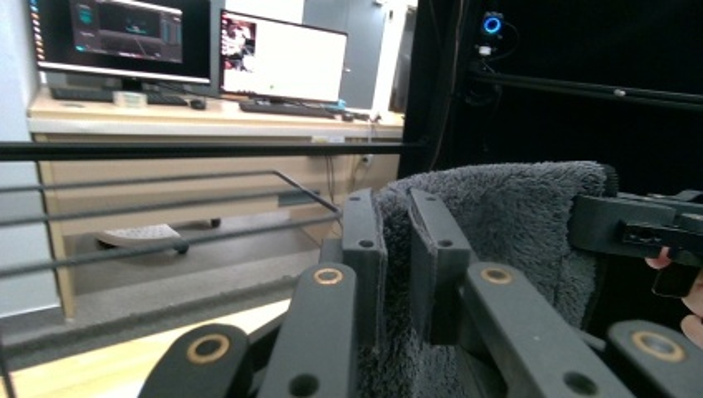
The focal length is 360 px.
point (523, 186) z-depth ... 161 millimetres.
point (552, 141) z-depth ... 1343 millimetres.
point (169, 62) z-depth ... 1531 millimetres.
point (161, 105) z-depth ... 1407 millimetres.
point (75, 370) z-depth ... 415 millimetres.
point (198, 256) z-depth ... 1787 millimetres.
